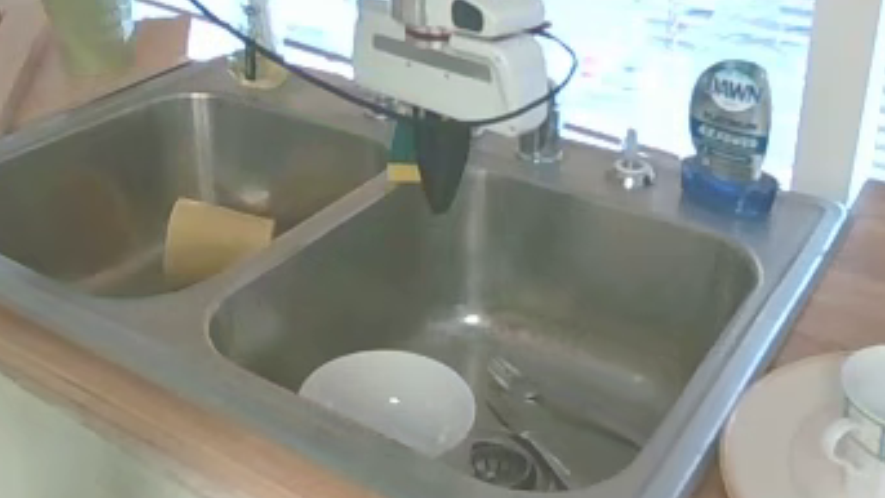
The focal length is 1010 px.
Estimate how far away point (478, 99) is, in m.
0.79
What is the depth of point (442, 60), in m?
0.82
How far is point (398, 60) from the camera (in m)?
0.85
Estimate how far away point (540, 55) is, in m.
0.78
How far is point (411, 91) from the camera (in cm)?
85.1
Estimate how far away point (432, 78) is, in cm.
82.8
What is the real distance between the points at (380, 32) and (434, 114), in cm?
8.7
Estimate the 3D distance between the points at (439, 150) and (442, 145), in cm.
0.6
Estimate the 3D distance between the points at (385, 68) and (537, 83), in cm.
15.3
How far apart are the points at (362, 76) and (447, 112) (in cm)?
10.2
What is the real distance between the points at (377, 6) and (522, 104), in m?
0.17
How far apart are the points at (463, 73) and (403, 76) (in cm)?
7.3
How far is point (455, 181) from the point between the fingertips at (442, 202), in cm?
2.6
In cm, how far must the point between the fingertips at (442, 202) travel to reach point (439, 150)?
5.6
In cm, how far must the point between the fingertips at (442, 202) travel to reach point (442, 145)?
6.2
